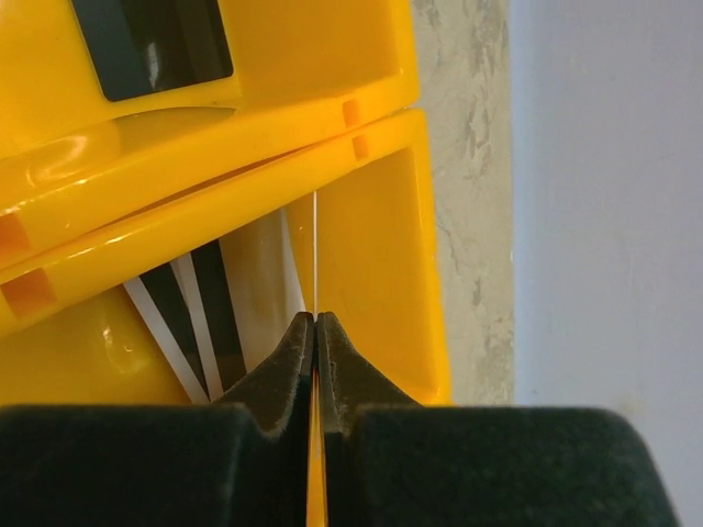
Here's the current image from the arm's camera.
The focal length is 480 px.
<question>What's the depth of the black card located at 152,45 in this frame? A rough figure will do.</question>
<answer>16cm</answer>
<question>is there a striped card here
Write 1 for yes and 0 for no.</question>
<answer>1</answer>
